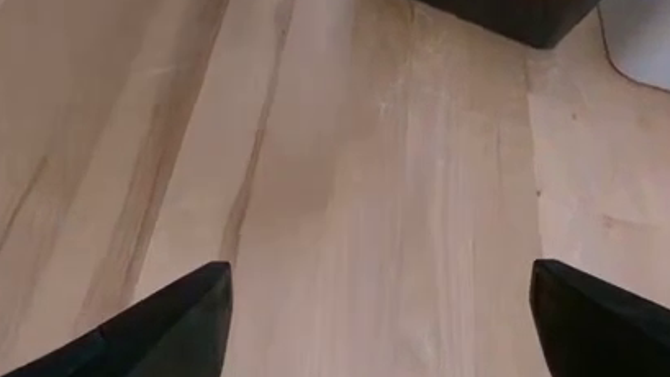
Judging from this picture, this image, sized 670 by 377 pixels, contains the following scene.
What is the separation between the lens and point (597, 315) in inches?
3.31

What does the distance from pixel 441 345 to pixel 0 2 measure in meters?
0.354

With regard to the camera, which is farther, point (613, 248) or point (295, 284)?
point (613, 248)

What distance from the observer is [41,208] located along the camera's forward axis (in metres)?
0.284

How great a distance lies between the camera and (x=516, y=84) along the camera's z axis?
1.353 feet

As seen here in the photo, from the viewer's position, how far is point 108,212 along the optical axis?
0.291 metres

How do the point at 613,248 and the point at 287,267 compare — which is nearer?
the point at 287,267

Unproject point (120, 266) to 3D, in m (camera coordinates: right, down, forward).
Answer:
(-0.113, 0.041, 0.278)

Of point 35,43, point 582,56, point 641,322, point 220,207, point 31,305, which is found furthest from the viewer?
point 582,56

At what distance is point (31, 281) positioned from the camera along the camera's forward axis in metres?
0.264

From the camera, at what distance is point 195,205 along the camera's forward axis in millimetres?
304

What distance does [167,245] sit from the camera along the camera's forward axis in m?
0.289

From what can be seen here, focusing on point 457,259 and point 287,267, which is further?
point 457,259

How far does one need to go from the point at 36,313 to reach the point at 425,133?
0.256 m

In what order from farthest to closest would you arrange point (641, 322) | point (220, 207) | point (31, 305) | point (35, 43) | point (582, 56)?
point (582, 56) > point (35, 43) > point (220, 207) > point (31, 305) > point (641, 322)

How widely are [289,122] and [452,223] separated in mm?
124

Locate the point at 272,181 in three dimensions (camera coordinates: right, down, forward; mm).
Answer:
(-38, -4, 323)

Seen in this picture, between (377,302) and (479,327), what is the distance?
61 millimetres

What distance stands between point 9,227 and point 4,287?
33 mm

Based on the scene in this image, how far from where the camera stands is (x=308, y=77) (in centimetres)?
37.1

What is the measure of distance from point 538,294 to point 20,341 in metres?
0.244

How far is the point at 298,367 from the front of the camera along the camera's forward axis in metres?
0.271

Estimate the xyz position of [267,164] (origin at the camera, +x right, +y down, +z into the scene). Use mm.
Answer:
(-41, -15, 328)
